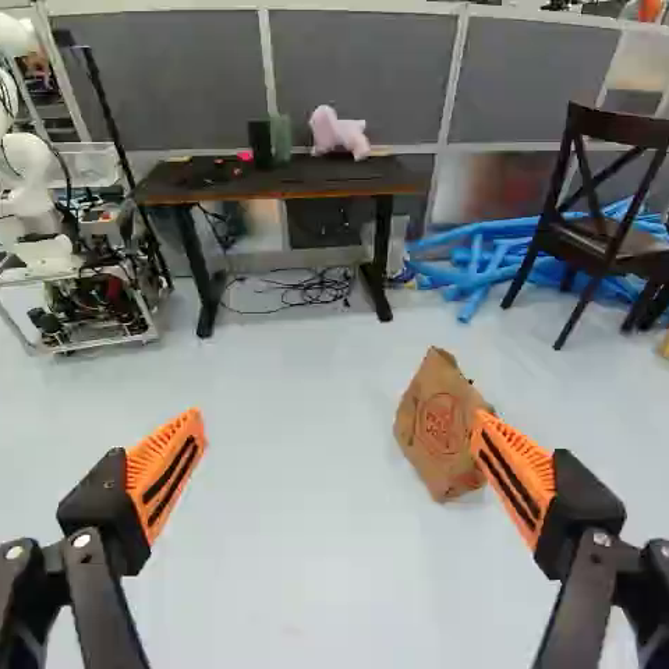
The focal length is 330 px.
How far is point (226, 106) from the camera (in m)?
1.566
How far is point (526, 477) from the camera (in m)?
0.129
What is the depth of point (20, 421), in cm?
121.4
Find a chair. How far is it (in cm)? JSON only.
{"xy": [605, 244], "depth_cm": 128.5}
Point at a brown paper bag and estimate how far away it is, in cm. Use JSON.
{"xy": [438, 425], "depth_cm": 101.2}
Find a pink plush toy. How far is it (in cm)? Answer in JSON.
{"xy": [339, 128], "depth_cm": 152.0}
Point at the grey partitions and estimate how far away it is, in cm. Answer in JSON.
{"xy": [361, 71], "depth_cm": 152.0}
